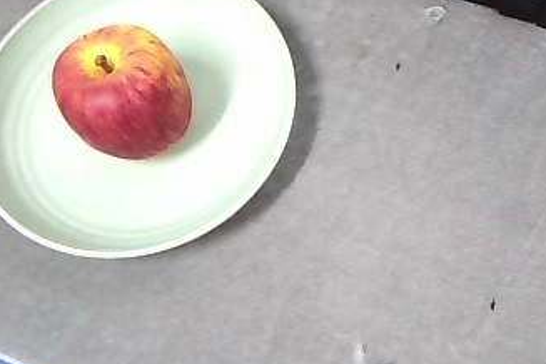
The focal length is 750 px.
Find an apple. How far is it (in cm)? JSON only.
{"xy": [122, 94], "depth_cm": 40.5}
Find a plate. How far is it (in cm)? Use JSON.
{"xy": [85, 202], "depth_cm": 45.3}
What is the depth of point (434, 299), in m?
0.423
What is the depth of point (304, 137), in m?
0.464
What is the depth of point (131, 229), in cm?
44.4
